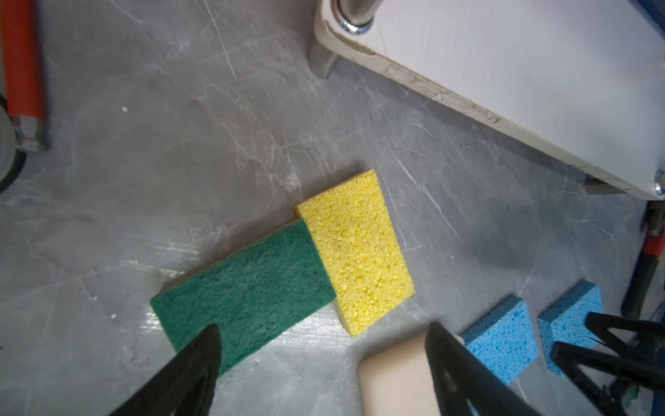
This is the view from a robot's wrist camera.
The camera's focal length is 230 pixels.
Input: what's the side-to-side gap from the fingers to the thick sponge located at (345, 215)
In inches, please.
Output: 0.7 inches right
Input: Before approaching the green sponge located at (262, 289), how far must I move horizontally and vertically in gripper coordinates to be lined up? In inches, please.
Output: 1.8 inches left, 1.6 inches down
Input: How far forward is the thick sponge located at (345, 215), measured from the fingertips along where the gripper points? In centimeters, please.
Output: 11.1 centimeters
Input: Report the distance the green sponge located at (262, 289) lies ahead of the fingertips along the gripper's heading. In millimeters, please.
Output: 64 millimeters
